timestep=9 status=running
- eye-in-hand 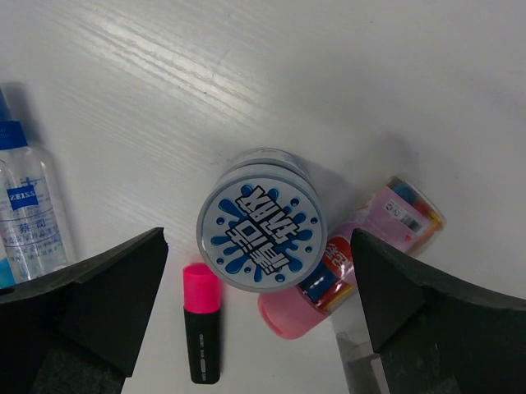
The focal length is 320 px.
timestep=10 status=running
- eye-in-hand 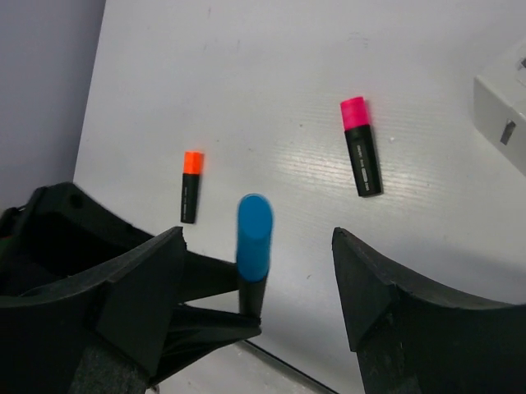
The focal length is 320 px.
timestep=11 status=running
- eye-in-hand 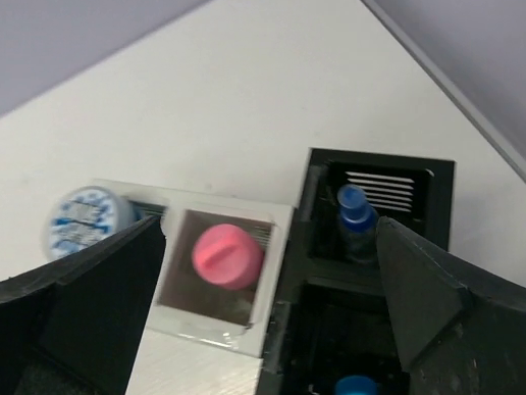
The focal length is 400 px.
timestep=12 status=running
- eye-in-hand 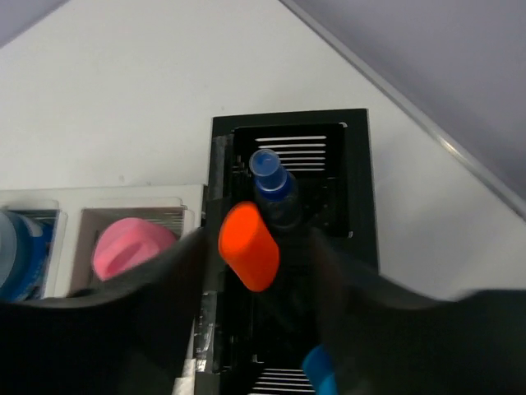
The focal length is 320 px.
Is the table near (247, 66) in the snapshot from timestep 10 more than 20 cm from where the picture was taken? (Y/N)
Y
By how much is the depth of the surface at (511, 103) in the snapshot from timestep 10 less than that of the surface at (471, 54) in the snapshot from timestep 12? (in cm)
11.7 cm
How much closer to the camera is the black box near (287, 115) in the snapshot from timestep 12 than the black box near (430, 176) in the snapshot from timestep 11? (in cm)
5.5 cm
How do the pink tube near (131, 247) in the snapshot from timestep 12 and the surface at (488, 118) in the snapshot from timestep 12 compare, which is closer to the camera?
The pink tube near (131, 247) in the snapshot from timestep 12
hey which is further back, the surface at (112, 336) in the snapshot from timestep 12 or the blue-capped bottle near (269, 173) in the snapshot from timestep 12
The blue-capped bottle near (269, 173) in the snapshot from timestep 12
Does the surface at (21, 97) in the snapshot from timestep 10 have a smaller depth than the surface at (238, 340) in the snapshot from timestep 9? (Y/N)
N
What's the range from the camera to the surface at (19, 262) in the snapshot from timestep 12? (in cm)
19.8 cm
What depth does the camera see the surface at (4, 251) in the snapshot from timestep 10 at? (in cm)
12.9 cm
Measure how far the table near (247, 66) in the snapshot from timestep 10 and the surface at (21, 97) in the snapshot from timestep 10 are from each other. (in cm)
47.1 cm
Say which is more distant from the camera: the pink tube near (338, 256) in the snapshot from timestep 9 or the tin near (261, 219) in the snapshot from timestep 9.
The pink tube
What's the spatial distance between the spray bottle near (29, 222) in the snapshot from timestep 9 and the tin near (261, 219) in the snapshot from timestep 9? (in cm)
15.6 cm
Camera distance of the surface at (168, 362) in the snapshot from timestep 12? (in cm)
8.9 cm
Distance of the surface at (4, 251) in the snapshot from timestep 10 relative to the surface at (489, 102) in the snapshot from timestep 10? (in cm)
26.8 cm
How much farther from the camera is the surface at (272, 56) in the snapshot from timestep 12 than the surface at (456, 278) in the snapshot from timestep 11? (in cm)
30.4 cm
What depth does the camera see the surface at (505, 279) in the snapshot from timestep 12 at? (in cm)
29.0 cm
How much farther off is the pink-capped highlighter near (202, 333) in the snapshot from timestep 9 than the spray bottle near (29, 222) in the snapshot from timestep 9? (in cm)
3.7 cm
